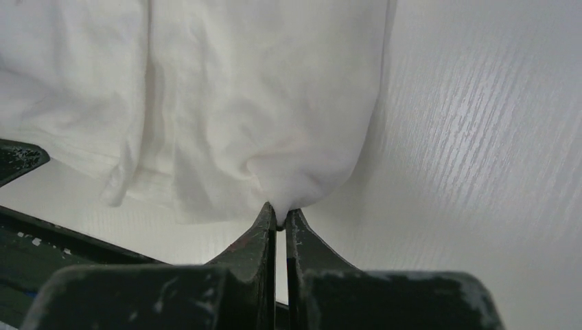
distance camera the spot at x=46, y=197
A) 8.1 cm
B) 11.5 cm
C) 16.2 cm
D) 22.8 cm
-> D
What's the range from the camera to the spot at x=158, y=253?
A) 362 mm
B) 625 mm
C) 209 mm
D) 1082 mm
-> C
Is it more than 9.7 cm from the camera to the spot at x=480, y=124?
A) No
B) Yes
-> B
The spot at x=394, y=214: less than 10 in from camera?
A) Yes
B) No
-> A
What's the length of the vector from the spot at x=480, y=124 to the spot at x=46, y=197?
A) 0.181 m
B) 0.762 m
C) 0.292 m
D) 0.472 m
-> C
